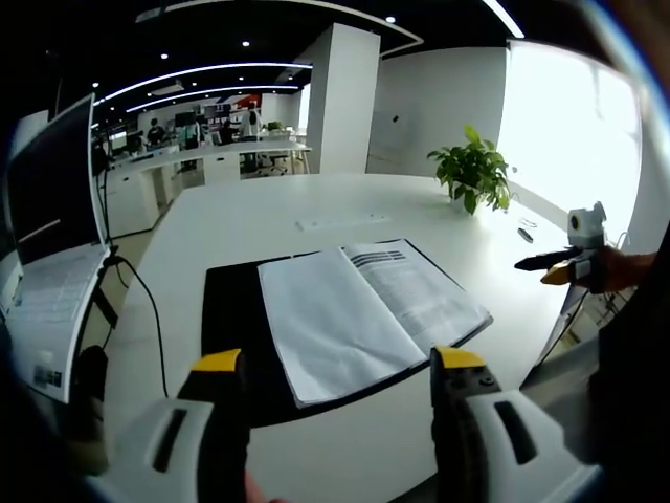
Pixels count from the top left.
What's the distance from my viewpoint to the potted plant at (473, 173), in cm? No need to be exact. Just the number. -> 72
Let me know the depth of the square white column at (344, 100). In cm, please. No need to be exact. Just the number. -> 239
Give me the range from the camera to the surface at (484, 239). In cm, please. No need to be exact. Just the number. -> 65
